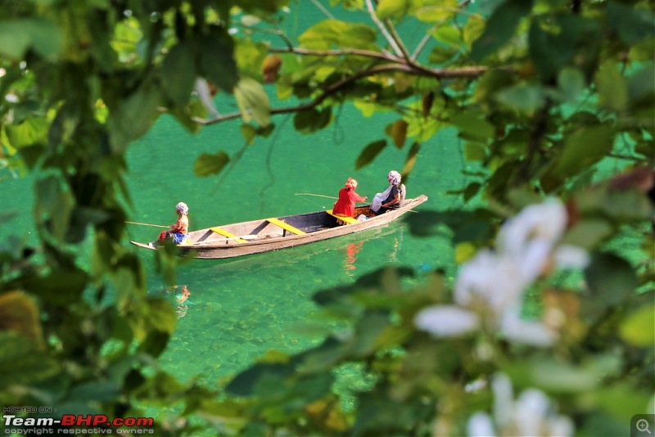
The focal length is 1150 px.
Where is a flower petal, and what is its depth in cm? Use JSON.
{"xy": [446, 321], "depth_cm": 72.7}
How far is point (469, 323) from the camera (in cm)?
72.8
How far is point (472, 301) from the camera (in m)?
0.731
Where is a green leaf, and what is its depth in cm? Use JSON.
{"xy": [338, 36], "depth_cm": 121.3}
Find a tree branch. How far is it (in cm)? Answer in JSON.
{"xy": [354, 78], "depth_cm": 123.0}
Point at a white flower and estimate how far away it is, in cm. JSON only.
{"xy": [508, 278], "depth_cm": 71.9}
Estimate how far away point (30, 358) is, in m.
0.933
